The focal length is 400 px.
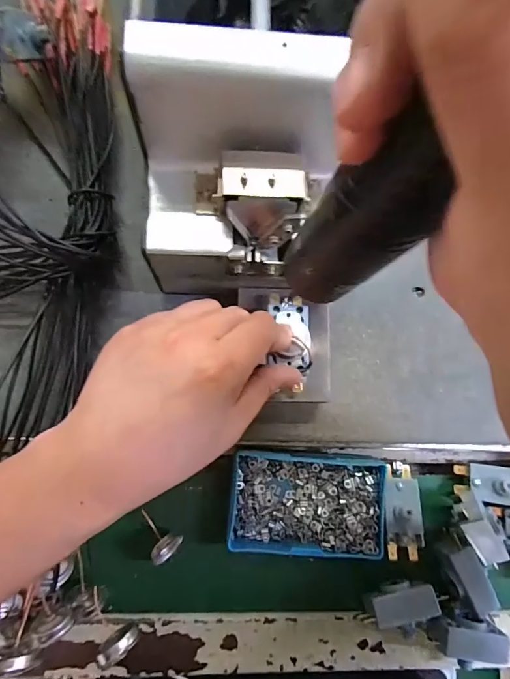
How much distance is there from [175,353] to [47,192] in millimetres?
216

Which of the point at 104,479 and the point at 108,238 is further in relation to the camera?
the point at 108,238

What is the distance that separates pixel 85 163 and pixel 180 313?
0.518 feet

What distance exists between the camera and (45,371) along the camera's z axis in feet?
0.85

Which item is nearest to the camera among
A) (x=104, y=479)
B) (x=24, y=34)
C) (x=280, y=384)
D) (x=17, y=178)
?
(x=104, y=479)

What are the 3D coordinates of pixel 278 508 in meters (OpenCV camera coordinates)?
(0.018, 0.130, 0.306)

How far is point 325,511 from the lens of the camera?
0.31 metres

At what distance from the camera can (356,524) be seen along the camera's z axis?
29.6 centimetres

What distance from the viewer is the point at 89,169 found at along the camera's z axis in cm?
28.5

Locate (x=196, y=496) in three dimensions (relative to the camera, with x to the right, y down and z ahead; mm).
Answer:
(-47, 127, 320)

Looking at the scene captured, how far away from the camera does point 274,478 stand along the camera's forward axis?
0.31 metres

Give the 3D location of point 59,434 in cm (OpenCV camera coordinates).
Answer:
(-9.4, 4.6, 19.1)

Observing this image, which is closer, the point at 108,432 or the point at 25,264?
the point at 108,432

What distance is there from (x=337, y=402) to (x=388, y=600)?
14.2cm

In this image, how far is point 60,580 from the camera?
26.0 centimetres

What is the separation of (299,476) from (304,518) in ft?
0.10

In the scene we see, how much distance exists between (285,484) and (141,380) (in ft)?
0.56

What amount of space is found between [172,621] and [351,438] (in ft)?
0.61

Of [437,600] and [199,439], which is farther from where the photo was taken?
[437,600]

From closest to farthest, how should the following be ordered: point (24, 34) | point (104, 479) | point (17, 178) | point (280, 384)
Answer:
point (104, 479)
point (280, 384)
point (24, 34)
point (17, 178)

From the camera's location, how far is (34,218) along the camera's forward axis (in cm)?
30.9

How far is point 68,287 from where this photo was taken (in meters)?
0.28

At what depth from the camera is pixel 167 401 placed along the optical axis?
0.614 feet
